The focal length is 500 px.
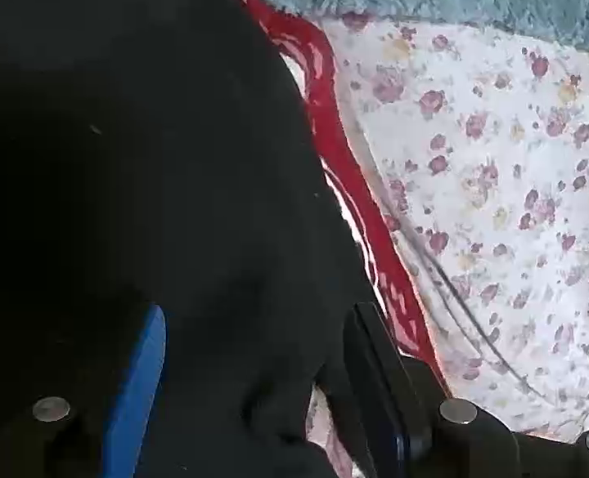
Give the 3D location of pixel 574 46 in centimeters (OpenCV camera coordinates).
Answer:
(32.0, -20.7, 47.3)

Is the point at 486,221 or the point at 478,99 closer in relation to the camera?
the point at 478,99

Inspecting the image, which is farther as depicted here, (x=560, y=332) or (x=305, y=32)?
(x=560, y=332)

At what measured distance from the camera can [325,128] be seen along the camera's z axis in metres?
0.432

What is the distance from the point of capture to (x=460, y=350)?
25.55 inches

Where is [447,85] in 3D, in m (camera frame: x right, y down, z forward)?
(0.157, -0.152, 0.477)

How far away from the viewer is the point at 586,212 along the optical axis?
0.595 meters

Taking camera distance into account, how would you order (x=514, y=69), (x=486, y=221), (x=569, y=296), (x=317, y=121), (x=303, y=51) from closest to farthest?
(x=303, y=51) → (x=317, y=121) → (x=514, y=69) → (x=486, y=221) → (x=569, y=296)

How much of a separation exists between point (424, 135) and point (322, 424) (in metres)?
0.322

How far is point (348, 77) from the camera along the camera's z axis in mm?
465

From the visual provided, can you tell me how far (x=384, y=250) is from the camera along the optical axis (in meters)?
0.497

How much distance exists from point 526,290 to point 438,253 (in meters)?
0.167

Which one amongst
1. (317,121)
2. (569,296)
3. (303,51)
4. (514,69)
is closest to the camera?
(303,51)

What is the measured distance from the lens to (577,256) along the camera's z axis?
638 mm

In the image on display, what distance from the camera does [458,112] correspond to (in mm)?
493

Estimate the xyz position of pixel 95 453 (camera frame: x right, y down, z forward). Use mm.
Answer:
(-31, 35, 72)

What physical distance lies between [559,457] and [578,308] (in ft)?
2.417

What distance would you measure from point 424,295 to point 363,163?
0.194 metres

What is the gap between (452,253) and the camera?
0.565 m

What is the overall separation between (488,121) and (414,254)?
17.2cm

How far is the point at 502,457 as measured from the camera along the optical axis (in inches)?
2.79

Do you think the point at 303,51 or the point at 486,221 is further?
the point at 486,221
